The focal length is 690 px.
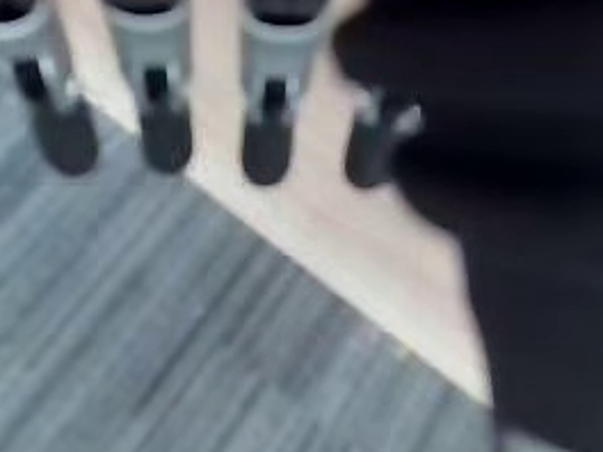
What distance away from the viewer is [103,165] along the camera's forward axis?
63.5cm

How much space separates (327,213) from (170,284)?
0.159 m

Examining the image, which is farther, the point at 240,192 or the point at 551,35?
the point at 240,192

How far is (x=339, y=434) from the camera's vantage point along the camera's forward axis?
629 millimetres

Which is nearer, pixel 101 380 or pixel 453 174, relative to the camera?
pixel 453 174

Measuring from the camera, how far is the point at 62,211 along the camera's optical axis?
1.989ft

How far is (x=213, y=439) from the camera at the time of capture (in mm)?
585

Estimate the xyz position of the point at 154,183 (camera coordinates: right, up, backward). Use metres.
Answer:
(-0.140, 0.040, -0.648)

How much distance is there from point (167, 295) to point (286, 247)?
0.126 meters

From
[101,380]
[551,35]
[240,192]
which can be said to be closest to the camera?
[551,35]

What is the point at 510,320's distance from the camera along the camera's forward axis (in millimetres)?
60

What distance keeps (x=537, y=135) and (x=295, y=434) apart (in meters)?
0.597

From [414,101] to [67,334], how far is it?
22.25 inches

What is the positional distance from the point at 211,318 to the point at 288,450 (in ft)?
0.460

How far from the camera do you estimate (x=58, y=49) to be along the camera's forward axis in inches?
4.97

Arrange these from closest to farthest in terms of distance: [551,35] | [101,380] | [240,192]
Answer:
[551,35] → [101,380] → [240,192]

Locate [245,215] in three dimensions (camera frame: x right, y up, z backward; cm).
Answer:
(-5.5, 1.0, -66.2)

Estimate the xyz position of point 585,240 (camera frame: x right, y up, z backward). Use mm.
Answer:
(20, -1, -51)

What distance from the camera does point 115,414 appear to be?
56.2 cm

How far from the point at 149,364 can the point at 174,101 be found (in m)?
0.465

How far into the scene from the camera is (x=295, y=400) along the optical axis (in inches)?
24.60

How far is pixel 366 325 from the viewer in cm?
67.9
